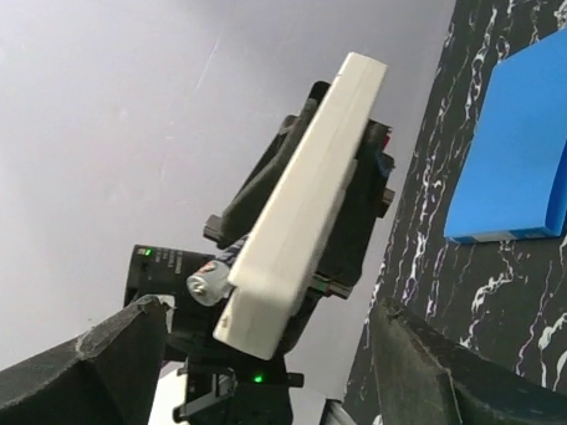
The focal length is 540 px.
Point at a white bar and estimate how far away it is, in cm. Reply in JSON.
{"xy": [275, 265], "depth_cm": 14.8}
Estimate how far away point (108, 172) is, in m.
0.71
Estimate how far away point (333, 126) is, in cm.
19.6
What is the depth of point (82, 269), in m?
0.71
